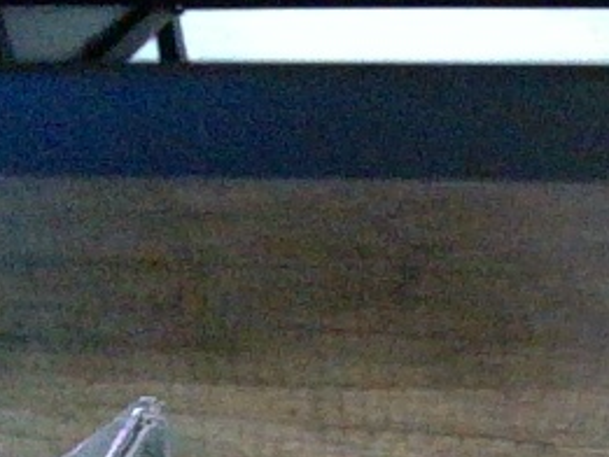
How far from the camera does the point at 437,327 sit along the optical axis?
25.7 cm

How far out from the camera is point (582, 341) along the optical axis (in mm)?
249

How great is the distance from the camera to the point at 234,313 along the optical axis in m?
0.27

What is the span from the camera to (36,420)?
1.005 ft

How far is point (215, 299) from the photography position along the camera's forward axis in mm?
266

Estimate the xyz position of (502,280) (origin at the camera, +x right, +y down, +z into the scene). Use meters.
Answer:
(0.053, 0.014, 0.244)

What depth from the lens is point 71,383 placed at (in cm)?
29.5

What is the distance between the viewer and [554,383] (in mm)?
260

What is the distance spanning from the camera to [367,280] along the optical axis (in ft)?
0.83

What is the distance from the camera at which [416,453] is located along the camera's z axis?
28.5 centimetres
